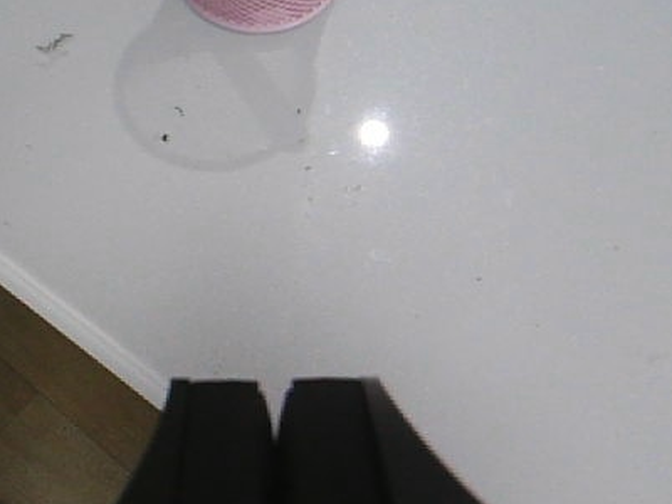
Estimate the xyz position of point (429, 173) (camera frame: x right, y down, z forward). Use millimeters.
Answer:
(40, -34, 364)

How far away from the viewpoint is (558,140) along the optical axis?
377mm

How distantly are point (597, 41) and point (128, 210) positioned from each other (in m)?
0.234

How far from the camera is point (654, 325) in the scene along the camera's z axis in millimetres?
344

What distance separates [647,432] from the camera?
0.325m

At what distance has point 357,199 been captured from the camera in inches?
14.00

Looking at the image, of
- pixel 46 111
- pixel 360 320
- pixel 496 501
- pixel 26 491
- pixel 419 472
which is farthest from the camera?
pixel 26 491

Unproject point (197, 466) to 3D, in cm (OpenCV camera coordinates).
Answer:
(-1.6, 2.4, 9.4)

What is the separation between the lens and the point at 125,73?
37.3cm

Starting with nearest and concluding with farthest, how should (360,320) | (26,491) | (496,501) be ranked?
(496,501), (360,320), (26,491)

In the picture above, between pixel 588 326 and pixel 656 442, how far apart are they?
48 mm

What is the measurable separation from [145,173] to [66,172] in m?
0.034

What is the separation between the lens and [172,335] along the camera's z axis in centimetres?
32.3

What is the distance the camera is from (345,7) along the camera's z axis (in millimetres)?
399

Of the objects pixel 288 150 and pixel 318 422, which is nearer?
pixel 318 422

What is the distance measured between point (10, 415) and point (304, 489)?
3.560 ft

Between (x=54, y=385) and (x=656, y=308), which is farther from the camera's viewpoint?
(x=54, y=385)

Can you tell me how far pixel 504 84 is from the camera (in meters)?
0.387

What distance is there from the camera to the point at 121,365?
1.037 ft

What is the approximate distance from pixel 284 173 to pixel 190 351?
89mm

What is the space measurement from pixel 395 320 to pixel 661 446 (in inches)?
4.17

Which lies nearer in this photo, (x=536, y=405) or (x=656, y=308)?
(x=536, y=405)

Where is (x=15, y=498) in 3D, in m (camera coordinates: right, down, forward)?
(-0.404, 0.310, 1.031)
